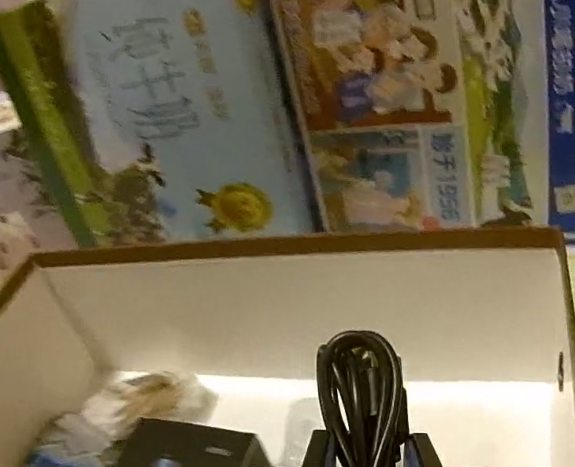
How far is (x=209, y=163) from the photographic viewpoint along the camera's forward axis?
1.425 ft

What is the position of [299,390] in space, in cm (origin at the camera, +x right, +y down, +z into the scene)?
(0.7, 10.3, 37.9)

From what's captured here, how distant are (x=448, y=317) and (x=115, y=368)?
262 millimetres

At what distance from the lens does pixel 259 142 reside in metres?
0.42

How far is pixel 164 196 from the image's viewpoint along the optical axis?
0.46m

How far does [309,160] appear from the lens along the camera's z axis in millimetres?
462

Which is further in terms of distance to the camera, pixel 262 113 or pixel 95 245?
pixel 95 245

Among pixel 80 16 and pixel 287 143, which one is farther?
pixel 287 143

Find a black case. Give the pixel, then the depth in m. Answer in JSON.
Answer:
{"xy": [182, 458], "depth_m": 0.300}

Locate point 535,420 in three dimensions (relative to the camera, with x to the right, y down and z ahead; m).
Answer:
(0.143, 0.107, 0.309)

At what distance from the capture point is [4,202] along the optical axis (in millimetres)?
493

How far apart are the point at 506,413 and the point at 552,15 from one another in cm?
25.6

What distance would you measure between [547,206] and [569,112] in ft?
0.27

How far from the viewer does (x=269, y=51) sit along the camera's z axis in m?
0.40

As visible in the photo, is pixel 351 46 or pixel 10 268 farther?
pixel 10 268

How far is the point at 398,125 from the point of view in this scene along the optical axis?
422mm

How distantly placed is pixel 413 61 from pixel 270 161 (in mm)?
123

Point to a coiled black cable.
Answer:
(367, 391)

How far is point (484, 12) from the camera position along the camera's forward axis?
354 millimetres
